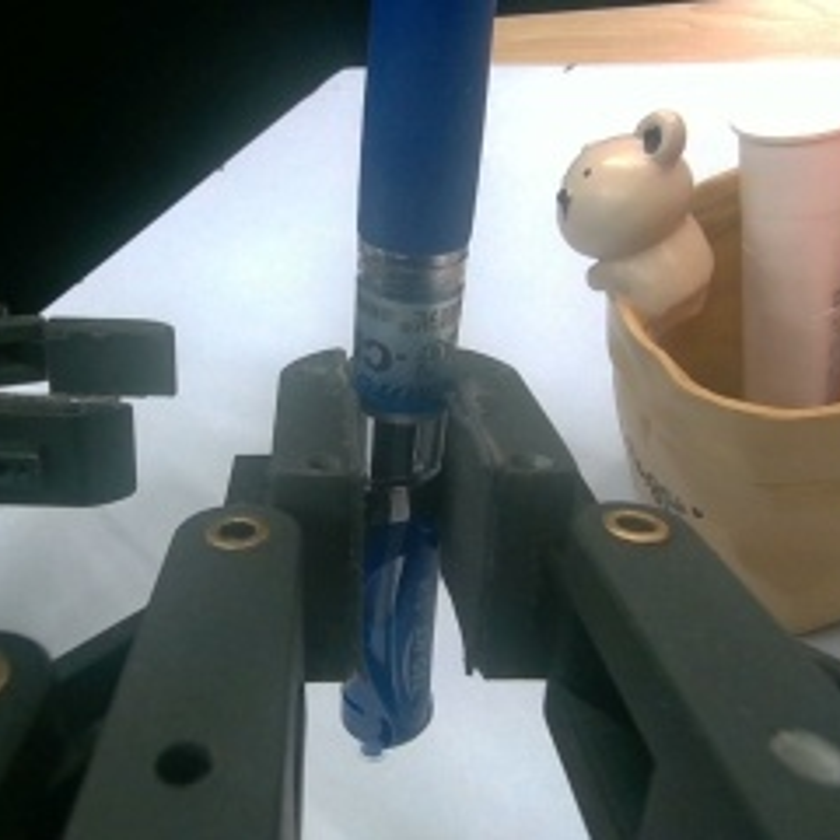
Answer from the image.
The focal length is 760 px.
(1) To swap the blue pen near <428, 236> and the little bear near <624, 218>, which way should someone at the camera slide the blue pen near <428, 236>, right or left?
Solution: right
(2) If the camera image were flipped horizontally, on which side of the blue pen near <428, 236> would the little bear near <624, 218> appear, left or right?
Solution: left
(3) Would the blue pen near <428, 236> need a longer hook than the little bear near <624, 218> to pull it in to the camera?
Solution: no
